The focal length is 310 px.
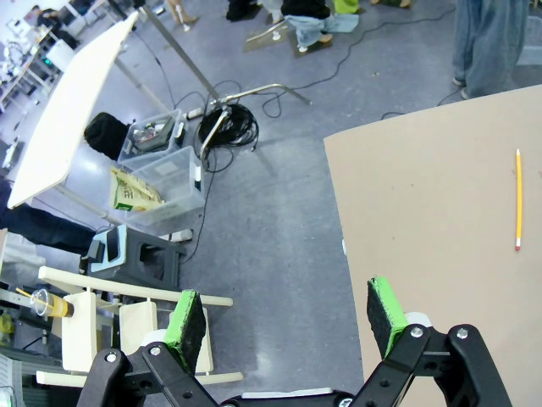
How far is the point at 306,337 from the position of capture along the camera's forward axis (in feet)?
4.231

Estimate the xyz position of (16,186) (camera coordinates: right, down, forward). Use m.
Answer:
(-1.298, -0.105, 1.180)

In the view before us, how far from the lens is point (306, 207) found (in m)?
1.538

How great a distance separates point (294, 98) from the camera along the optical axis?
185.8 centimetres

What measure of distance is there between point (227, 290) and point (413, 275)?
4.052 feet

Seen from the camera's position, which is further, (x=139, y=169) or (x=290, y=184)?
(x=139, y=169)

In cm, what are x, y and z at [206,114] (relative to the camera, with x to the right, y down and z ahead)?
(-46.5, -66.9, 211.9)

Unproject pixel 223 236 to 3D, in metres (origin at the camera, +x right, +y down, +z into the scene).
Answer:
(-0.254, 0.155, 1.657)

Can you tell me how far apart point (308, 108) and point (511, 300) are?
1625 millimetres

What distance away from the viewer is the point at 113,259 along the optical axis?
127.0cm

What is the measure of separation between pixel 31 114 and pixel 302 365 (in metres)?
5.715

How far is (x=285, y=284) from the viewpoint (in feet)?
4.670

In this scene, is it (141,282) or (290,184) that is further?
(290,184)

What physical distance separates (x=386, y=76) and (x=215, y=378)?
1866 mm

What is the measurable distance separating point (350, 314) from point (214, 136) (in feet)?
4.362

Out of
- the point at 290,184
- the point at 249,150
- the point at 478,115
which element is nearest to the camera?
the point at 478,115

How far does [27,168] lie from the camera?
119.4cm

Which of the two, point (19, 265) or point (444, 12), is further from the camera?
point (19, 265)

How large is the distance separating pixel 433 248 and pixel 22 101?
23.152ft

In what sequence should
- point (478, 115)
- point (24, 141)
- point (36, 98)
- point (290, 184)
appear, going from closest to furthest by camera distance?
point (478, 115) → point (290, 184) → point (24, 141) → point (36, 98)

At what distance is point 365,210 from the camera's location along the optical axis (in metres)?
0.482

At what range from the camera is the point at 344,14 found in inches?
73.76

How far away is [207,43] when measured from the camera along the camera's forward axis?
8.463ft
